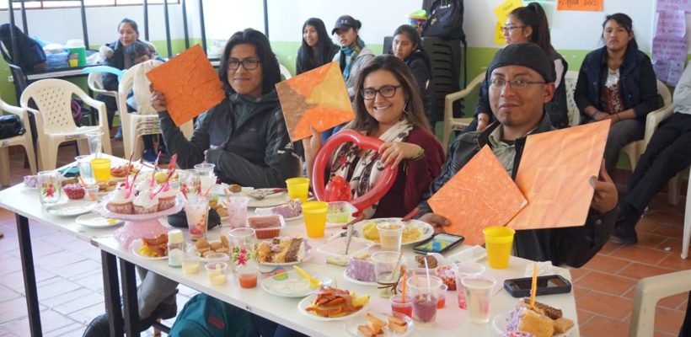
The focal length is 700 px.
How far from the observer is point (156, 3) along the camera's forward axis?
8.90 metres

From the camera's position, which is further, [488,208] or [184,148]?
[184,148]

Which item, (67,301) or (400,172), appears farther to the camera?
(67,301)

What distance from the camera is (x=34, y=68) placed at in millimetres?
6988

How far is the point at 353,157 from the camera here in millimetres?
2879

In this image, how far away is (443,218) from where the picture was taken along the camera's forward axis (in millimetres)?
2307

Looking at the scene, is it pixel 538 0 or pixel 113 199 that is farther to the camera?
pixel 538 0

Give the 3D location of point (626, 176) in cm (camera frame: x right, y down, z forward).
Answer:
(220, 6, 545)

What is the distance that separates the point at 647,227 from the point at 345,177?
2693 millimetres

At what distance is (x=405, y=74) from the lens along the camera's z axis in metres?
2.85

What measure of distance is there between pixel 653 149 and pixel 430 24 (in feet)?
7.55

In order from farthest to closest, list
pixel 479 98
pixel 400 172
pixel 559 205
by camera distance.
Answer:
pixel 479 98
pixel 400 172
pixel 559 205

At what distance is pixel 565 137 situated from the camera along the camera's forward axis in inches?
82.4

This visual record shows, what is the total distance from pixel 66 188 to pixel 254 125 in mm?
894

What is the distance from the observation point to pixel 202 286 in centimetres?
195

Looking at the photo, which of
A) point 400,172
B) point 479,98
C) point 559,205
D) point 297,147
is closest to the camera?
point 559,205

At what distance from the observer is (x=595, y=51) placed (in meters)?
5.11

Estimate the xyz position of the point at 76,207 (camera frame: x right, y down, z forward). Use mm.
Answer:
(-1043, 152, 2699)

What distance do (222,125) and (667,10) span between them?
3443 millimetres

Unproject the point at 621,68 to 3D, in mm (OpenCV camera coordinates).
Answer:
(1958, -708, 4945)

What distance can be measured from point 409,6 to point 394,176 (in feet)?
14.2

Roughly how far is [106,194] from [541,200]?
1.75m

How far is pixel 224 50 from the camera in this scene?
3289 mm
